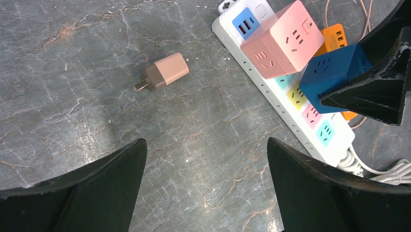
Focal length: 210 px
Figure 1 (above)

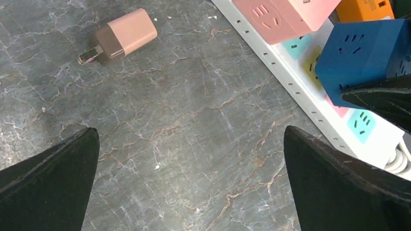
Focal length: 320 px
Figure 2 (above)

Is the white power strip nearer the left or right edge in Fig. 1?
right
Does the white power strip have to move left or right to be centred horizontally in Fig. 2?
left
